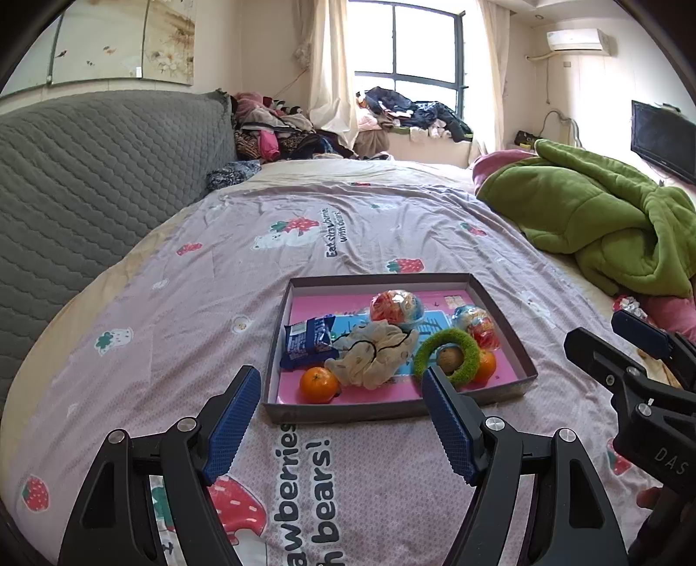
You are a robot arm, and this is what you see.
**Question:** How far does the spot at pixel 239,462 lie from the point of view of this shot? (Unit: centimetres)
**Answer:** 20.6 centimetres

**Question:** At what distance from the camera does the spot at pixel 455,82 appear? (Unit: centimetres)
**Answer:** 239.2 centimetres

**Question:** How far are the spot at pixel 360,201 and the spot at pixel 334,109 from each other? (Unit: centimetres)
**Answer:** 185.6 centimetres

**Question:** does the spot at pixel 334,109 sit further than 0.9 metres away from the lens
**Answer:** yes

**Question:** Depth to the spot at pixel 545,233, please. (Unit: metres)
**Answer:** 0.564 metres

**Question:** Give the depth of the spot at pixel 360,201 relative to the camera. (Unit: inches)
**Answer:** 30.3 inches

